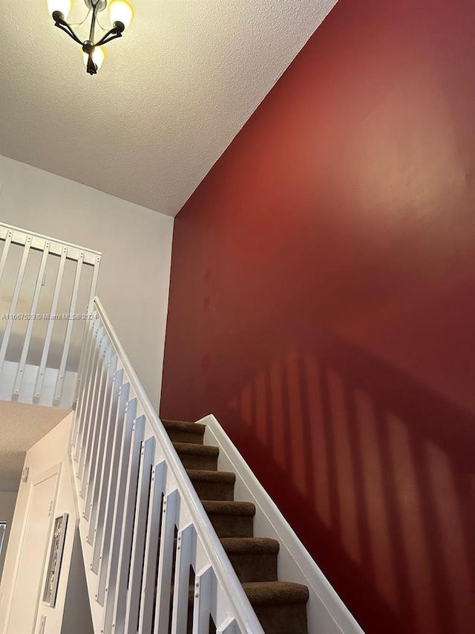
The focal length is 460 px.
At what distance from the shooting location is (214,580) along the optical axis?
4.49ft

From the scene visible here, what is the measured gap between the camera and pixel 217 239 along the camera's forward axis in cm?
428

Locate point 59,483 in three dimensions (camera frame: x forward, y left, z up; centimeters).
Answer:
(339, 130, -122)

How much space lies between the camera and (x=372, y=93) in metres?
2.74

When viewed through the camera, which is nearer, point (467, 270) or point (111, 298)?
point (467, 270)

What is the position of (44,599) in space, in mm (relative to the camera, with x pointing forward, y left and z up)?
(3070, 1281, -1876)

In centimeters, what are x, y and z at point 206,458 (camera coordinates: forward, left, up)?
(321, 21, -99)

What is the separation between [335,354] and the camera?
257cm

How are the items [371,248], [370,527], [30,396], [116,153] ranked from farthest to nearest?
[116,153]
[30,396]
[371,248]
[370,527]

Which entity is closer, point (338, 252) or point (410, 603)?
point (410, 603)

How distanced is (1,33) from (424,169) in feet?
10.8

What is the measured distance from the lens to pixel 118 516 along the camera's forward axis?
204cm

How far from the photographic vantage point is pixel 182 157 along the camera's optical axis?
15.1 ft

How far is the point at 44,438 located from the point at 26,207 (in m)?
2.26

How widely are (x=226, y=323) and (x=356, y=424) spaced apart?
5.57 ft

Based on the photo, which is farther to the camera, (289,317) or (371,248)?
(289,317)

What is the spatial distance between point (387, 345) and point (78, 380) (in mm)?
2092

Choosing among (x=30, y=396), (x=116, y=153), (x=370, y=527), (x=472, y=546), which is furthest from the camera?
(x=116, y=153)

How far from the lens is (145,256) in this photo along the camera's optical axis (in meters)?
5.14

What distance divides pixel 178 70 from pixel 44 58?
1058mm

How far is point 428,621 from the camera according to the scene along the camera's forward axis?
68.7 inches

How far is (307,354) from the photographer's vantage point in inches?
110

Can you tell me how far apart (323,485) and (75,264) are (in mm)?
3419
